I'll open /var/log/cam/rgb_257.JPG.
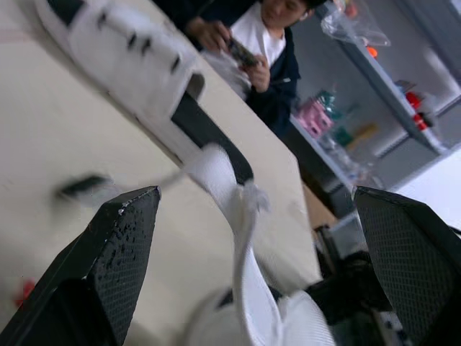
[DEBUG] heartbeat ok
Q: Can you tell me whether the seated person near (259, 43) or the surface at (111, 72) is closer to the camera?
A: surface at (111, 72)
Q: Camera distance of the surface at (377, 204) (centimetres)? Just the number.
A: 8.8
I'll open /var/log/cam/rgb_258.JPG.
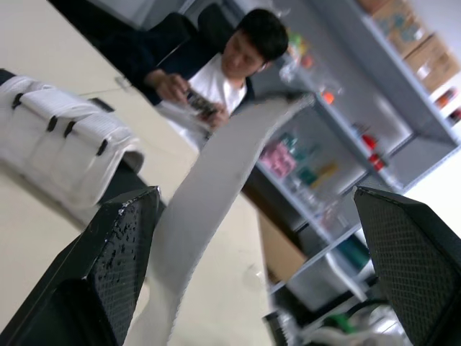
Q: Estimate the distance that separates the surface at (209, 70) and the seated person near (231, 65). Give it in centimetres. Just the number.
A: 9.0
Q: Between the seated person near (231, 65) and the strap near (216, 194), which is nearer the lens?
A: strap
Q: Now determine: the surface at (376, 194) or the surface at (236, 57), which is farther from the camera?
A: surface at (236, 57)
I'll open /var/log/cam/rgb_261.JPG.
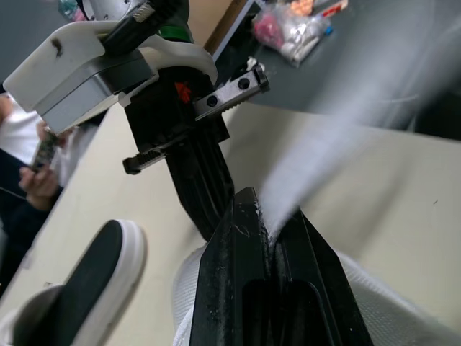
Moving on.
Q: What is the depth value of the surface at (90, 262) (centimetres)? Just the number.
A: 30.0
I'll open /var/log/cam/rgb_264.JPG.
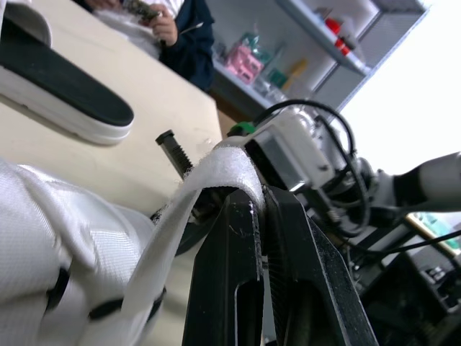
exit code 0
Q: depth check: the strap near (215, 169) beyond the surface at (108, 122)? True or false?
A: false
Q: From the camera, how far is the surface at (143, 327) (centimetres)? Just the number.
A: 14.7
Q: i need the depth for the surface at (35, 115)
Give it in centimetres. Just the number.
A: 25.6
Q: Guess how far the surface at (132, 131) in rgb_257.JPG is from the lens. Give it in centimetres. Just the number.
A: 26.2
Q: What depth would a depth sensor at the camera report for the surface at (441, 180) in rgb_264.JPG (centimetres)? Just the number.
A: 31.3
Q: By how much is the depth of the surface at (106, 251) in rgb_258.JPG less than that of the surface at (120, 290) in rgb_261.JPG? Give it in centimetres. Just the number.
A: 20.1
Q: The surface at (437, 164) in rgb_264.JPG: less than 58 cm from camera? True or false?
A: true
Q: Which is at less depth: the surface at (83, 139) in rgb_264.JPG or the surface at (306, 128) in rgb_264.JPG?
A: surface at (306, 128) in rgb_264.JPG
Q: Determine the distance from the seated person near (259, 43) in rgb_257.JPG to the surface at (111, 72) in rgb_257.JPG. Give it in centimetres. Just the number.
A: 91.1
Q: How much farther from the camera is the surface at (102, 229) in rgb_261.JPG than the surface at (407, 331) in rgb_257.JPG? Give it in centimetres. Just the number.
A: 24.0
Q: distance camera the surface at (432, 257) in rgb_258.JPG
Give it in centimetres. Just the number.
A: 6.3
